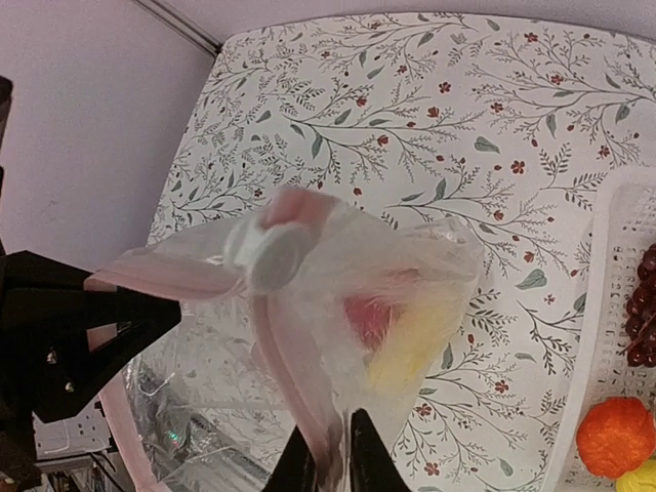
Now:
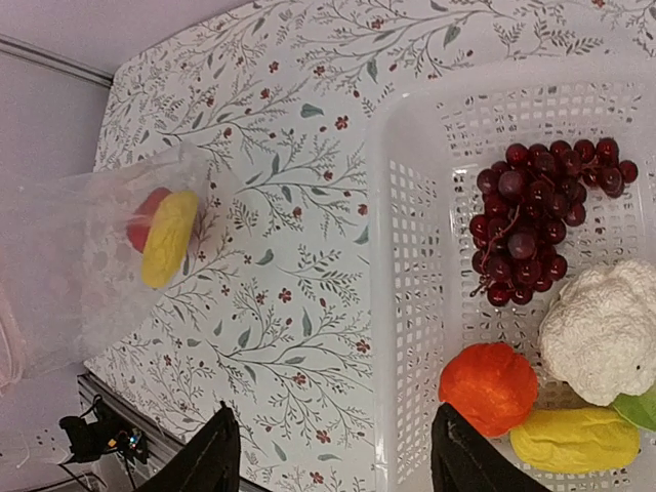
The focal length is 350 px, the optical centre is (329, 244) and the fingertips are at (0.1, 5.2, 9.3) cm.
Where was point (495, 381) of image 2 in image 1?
[637, 430]
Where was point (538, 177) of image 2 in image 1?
out of view
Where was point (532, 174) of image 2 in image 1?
out of view
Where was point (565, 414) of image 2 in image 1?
out of view
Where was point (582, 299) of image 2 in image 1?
out of view
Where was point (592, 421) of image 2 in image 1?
out of view
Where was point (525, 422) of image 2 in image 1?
[637, 468]
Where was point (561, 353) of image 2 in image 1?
out of view
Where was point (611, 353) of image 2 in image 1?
out of view
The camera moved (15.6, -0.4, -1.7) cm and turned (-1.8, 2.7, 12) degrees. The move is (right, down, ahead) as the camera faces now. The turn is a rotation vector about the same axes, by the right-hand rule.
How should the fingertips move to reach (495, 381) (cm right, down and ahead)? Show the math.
In image 1: (637, 430)
Lens distortion: too large to triangulate
Depth ≈ 21.6 cm
Right of the camera ≈ 11.8 cm
Down from the camera ≈ 9.8 cm
Offset = (right, down, depth) - fingertips = (11.8, 9.8, 21.6) - (0.1, 5.2, 9.3) = (11.7, 4.6, 12.3) cm
Between the fingers? no
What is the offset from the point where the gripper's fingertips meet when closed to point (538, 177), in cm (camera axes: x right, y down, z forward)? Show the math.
In image 1: out of view, so can't triangulate
Depth ≈ 23.0 cm
Right of the camera ≈ 15.9 cm
Down from the camera ≈ -5.0 cm
Offset = (right, down, depth) - fingertips = (15.9, -5.0, 23.0) - (0.1, 5.2, 9.3) = (15.8, -10.2, 13.7) cm
Between the fingers? no
